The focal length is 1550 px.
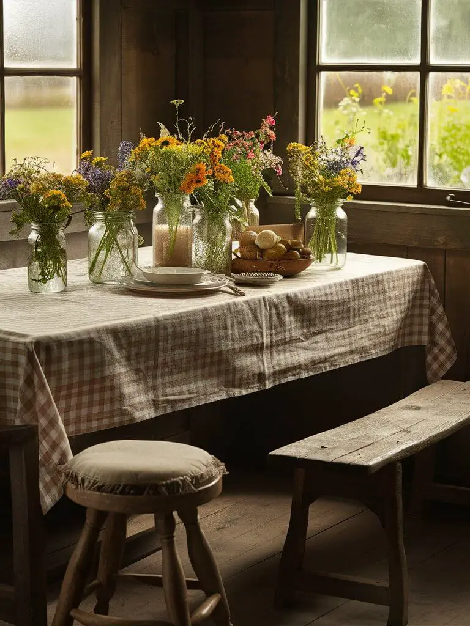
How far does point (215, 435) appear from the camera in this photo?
6.75 metres

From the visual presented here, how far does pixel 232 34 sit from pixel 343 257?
1656 mm

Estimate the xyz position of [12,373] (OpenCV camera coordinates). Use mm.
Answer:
(-556, 151, 3873)

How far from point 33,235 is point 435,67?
230cm

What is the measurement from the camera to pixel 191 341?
14.8 ft

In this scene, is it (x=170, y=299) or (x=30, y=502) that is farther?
(x=170, y=299)

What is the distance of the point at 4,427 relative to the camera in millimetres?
3840

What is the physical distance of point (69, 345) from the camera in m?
3.96

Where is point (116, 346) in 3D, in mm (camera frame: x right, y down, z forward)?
(-318, 90, 4164)

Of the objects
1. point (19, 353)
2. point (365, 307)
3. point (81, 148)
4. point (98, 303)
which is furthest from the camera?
point (81, 148)

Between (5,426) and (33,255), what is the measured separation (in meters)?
0.96

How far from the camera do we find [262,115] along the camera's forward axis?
22.8 feet

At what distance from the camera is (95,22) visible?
6441 mm

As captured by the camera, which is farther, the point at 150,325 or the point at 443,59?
the point at 443,59

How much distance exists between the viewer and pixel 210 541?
5.31 m

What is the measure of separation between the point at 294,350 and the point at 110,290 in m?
0.65

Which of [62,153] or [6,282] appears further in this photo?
[62,153]

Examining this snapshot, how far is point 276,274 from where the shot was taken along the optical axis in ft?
17.2

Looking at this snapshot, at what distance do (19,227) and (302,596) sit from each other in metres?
1.40

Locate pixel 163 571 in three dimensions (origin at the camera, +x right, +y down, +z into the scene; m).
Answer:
(-0.17, 0.61, 3.63)

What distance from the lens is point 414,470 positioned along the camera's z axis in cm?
576

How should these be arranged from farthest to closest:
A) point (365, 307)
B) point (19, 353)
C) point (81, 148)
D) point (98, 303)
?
point (81, 148)
point (365, 307)
point (98, 303)
point (19, 353)

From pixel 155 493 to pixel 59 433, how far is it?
491 mm
